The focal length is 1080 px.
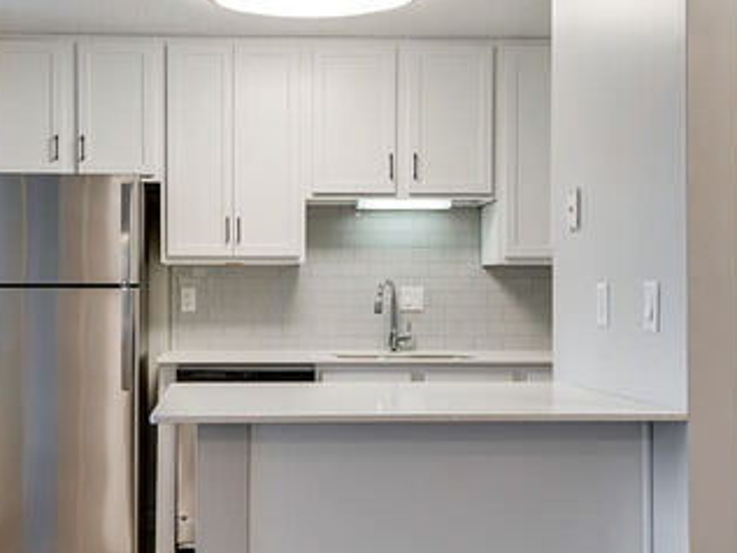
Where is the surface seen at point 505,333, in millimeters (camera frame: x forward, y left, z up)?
(5373, -661, -281)

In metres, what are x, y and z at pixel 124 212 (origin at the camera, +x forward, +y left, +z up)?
(4.42, 1.01, 0.26)

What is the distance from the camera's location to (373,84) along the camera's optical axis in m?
4.97

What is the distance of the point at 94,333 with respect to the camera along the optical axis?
4.37 m

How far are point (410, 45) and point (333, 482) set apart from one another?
294 cm

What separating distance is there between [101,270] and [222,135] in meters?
0.88

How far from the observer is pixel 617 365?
2.79m

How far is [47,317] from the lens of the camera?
4343 millimetres

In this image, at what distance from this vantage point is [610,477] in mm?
2547

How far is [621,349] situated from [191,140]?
262 cm

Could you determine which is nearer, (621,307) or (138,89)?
(621,307)

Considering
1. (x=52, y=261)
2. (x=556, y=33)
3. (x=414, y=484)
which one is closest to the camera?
(x=414, y=484)

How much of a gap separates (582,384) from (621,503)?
1.83 ft

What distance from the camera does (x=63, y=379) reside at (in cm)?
435

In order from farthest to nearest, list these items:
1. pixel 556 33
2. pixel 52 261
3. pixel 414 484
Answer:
pixel 52 261 > pixel 556 33 > pixel 414 484

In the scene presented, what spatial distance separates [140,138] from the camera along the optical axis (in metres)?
4.77

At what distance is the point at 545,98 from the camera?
505 cm

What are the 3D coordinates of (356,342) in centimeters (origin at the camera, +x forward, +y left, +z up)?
(529, 6, -32)

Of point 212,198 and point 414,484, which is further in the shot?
point 212,198

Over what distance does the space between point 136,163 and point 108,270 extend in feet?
2.00

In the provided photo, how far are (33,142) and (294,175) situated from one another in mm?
1160

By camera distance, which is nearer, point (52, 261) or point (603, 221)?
point (603, 221)

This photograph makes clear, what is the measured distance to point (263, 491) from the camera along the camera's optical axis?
8.10ft
